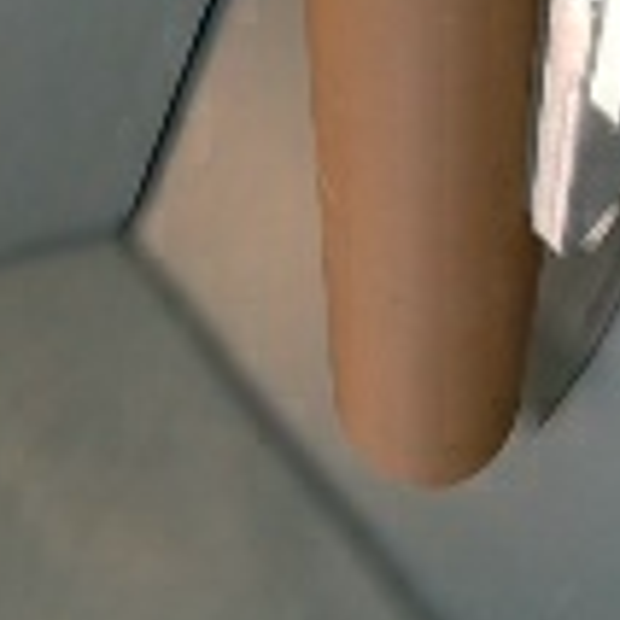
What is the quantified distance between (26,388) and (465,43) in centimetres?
49.7

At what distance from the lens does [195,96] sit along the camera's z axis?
566 millimetres

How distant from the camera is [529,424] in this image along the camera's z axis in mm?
423

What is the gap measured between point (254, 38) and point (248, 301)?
4.61 inches

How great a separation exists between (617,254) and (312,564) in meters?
0.213

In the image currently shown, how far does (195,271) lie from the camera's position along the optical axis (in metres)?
0.580

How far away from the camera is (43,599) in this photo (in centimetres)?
52.5

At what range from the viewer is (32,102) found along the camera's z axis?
22.22 inches

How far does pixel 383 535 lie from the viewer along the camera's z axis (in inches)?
20.39

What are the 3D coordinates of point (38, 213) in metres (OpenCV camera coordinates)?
(-0.167, -0.046, 0.594)

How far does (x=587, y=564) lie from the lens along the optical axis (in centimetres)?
44.8

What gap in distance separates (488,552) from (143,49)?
0.972 feet

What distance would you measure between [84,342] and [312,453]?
0.152 metres

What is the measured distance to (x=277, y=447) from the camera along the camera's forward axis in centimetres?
54.6

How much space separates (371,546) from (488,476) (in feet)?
0.273

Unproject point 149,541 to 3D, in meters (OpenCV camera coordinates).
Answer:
(-0.088, 0.096, 0.530)

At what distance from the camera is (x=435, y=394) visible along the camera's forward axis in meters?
0.162

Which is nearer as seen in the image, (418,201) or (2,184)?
(418,201)

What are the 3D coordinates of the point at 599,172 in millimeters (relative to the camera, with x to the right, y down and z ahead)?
(40, -14, 123)
